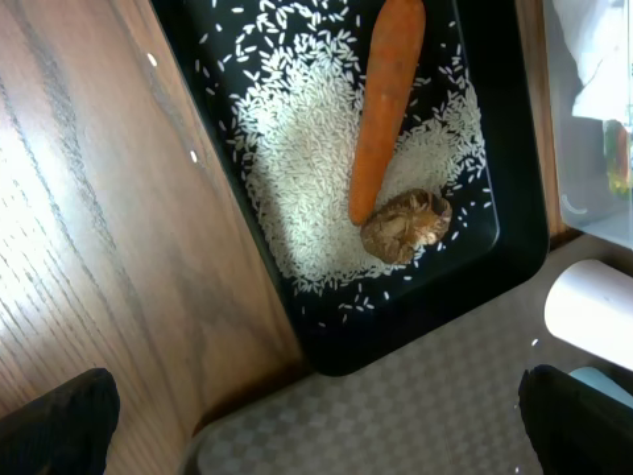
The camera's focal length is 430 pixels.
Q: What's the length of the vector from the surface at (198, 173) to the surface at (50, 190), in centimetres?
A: 7.9 centimetres.
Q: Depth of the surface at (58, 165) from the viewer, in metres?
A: 0.230 metres.
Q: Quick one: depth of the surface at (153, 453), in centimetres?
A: 29.8 centimetres.
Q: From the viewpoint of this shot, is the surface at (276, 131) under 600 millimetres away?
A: Yes.
